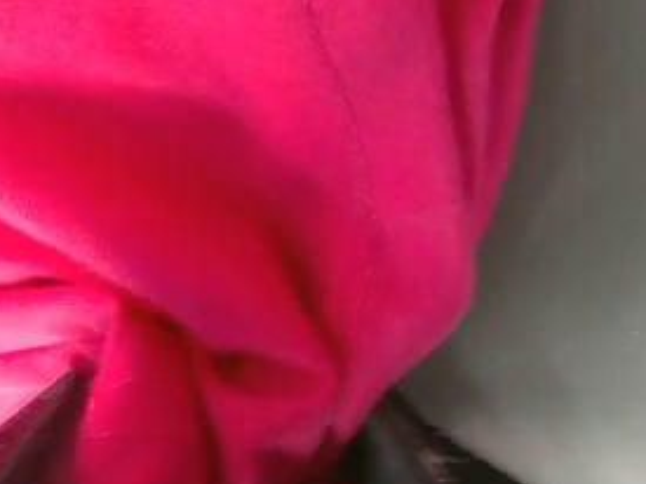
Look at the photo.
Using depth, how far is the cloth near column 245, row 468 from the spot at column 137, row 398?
0.017 m
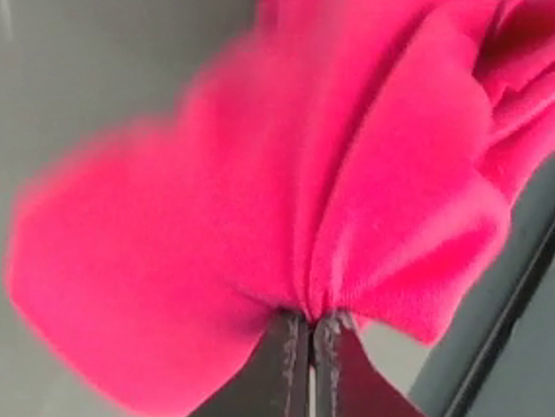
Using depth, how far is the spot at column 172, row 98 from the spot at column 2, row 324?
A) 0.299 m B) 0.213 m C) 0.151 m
C
